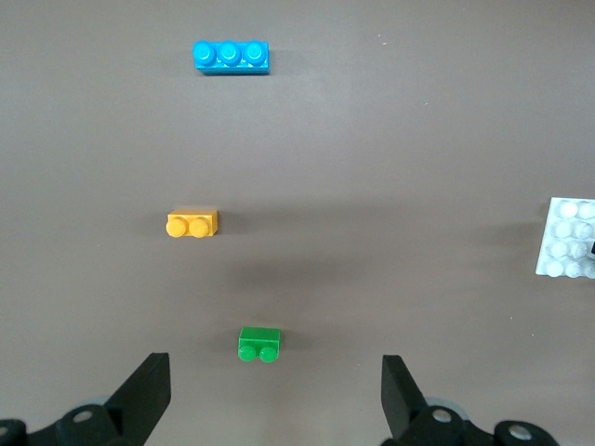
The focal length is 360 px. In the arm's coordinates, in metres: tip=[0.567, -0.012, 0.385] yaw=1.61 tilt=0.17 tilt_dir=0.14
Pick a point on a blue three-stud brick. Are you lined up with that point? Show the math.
Blue three-stud brick: pixel (231, 56)
Where the gripper would land: (288, 201)
Offset right in the picture ~ -0.067 m
Offset up in the picture ~ 0.195 m
Picture right, in the arm's axes = (cos(yaw), sin(yaw)) = (cos(1.61), sin(1.61)) = (-0.039, 0.999)
Picture up, in the arm's axes = (-sin(yaw), cos(yaw)) = (-0.999, -0.039)
Move = offset right * picture right + offset up * picture up = -0.067 * (-0.039, 0.999) + 0.195 * (-0.999, -0.039) = (-0.192, -0.075) m
Goal = tip + move = (0.567, -0.012) + (-0.192, -0.075) = (0.375, -0.087) m
Length of the move = sqrt((-0.192)**2 + (-0.075)**2) = 0.206 m
Lined up (within 0.02 m)? 0.206 >= 0.02, so no
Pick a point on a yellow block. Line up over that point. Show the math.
Yellow block: pixel (192, 224)
Where the gripper would land: (288, 201)
Offset right in the picture ~ -0.132 m
Offset up in the picture ~ -0.020 m
Picture right, in the arm's axes = (cos(yaw), sin(yaw)) = (cos(1.61), sin(1.61)) = (-0.039, 0.999)
Picture up, in the arm's axes = (-sin(yaw), cos(yaw)) = (-0.999, -0.039)
Move = offset right * picture right + offset up * picture up = -0.132 * (-0.039, 0.999) + (-0.020) * (-0.999, -0.039) = (0.025, -0.131) m
Goal = tip + move = (0.567, -0.012) + (0.025, -0.131) = (0.592, -0.143) m
Length of the move = sqrt(0.025**2 + (-0.131)**2) = 0.133 m
Lined up to begin with (within 0.02 m)? 0.133 >= 0.02, so no
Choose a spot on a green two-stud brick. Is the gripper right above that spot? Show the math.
Green two-stud brick: pixel (259, 344)
Where the gripper would land: (288, 201)
Offset right in the picture ~ -0.050 m
Offset up in the picture ~ -0.216 m
Picture right, in the arm's axes = (cos(yaw), sin(yaw)) = (cos(1.61), sin(1.61)) = (-0.039, 0.999)
Picture up, in the arm's axes = (-sin(yaw), cos(yaw)) = (-0.999, -0.039)
Move = offset right * picture right + offset up * picture up = -0.050 * (-0.039, 0.999) + (-0.216) * (-0.999, -0.039) = (0.218, -0.042) m
Goal = tip + move = (0.567, -0.012) + (0.218, -0.042) = (0.785, -0.054) m
Length of the move = sqrt(0.218**2 + (-0.042)**2) = 0.222 m
Lined up (within 0.02 m)? 0.222 >= 0.02, so no
